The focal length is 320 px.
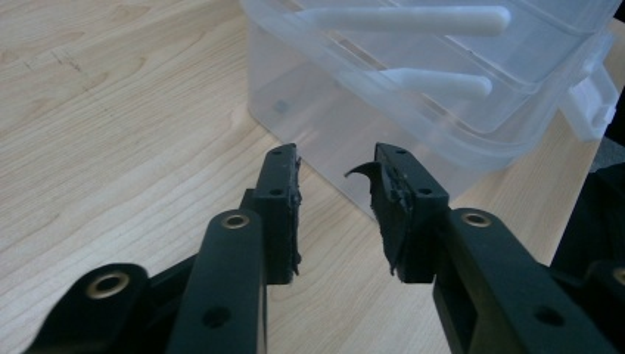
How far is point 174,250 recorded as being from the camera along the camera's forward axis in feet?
0.636

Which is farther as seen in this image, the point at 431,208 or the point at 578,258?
the point at 578,258

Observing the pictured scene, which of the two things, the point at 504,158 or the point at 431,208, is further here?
the point at 504,158

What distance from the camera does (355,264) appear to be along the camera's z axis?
20.8cm

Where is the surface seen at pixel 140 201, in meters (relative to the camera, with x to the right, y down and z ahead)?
(-0.112, 0.016, 0.207)

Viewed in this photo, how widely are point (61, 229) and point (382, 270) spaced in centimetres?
19.9

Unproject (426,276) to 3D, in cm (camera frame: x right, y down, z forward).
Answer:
(3.1, 2.7, 8.6)

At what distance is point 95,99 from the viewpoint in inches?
9.63

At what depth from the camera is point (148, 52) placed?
282mm

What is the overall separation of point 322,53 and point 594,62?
19.0 cm

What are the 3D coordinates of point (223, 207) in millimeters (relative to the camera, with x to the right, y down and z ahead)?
(-60, 20, 214)

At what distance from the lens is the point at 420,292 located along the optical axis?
8.09 inches

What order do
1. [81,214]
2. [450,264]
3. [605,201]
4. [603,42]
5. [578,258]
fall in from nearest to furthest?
[450,264] → [81,214] → [603,42] → [578,258] → [605,201]

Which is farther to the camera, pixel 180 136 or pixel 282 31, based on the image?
pixel 180 136

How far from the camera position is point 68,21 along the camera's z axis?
286 mm

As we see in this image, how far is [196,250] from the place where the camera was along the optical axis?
0.645 feet

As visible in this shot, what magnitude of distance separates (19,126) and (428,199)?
277 millimetres

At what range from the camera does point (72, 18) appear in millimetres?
289

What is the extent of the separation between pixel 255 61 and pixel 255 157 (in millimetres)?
68

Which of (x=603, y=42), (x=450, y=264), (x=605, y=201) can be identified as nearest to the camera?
(x=450, y=264)

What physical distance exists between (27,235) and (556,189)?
388 millimetres

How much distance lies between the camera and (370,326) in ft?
0.620

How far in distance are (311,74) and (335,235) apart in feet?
0.344
